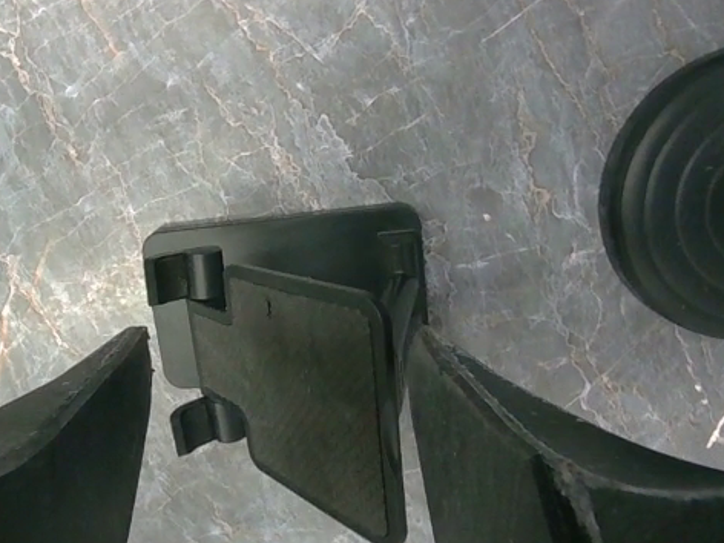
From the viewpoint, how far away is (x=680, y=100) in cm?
25.1

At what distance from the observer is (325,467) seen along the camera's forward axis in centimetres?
18.0

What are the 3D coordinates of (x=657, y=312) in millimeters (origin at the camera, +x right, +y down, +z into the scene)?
(116, 16, 277)

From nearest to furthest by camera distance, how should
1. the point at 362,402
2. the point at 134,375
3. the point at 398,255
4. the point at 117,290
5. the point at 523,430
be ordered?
the point at 523,430 < the point at 134,375 < the point at 362,402 < the point at 398,255 < the point at 117,290

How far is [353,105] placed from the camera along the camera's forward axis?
0.26 m

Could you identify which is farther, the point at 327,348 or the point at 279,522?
the point at 279,522

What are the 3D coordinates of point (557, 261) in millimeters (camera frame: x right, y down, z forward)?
(78, -4, 278)

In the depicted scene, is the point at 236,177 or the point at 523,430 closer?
the point at 523,430

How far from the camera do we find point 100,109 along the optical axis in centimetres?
26.1

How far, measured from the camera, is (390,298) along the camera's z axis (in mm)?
234

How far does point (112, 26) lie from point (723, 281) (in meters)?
0.25

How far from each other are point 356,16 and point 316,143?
0.05 metres

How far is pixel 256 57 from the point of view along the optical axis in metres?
0.26

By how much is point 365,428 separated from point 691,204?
0.16 metres

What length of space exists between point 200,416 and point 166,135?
116mm

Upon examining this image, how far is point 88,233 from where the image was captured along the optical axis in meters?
0.27

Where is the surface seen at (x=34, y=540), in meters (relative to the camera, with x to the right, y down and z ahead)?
(-0.039, 0.032, 0.076)

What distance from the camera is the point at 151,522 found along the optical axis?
0.31 m

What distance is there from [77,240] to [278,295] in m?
0.14

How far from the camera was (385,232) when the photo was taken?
10.07 inches

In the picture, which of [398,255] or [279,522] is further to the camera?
[279,522]

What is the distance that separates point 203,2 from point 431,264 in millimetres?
139

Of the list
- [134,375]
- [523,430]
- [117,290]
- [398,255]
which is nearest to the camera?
[523,430]
